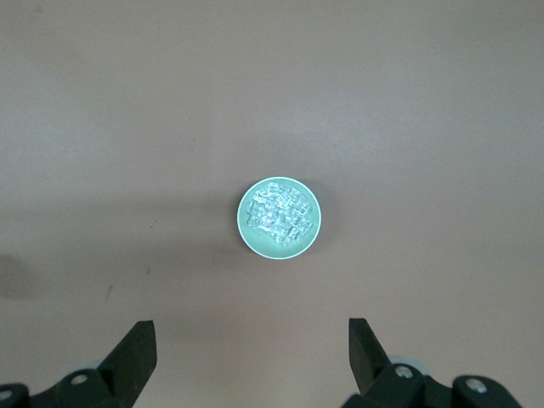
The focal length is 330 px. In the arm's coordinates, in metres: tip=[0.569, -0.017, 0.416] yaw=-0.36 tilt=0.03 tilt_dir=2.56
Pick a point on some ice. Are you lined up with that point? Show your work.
Ice: pixel (280, 217)
Spot straight below the gripper: (273, 215)
Error right in the picture ≈ 0.012 m
Error up in the picture ≈ -0.003 m
Picture right, in the arm's axes = (cos(yaw), sin(yaw)) = (cos(-0.36), sin(-0.36)) = (0.936, -0.352)
Picture up, in the arm's axes = (-sin(yaw), cos(yaw)) = (0.352, 0.936)
Move = error right × picture right + error up × picture up = 0.012 × (0.936, -0.352) + (-0.003) × (0.352, 0.936) = (0.010, -0.007) m
New position = tip + move = (0.569, -0.017) + (0.010, -0.007) = (0.579, -0.024) m
Distance to move = √(0.010² + (-0.007)²) = 0.012 m
Lined up (within 0.02 m)? 0.012 < 0.02, so yes
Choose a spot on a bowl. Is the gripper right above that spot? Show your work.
Bowl: pixel (244, 232)
Spot straight below the gripper: (273, 215)
Error right in the picture ≈ -0.047 m
Error up in the picture ≈ -0.025 m
Picture right, in the arm's axes = (cos(yaw), sin(yaw)) = (cos(-0.36), sin(-0.36)) = (0.936, -0.352)
Picture up, in the arm's axes = (-sin(yaw), cos(yaw)) = (0.352, 0.936)
Move = error right × picture right + error up × picture up = -0.047 × (0.936, -0.352) + (-0.025) × (0.352, 0.936) = (-0.053, -0.007) m
New position = tip + move = (0.569, -0.017) + (-0.053, -0.007) = (0.516, -0.024) m
Distance to move = √((-0.053)² + (-0.007)²) = 0.053 m
Lined up (within 0.02 m)? 0.053 ≥ 0.02, so no
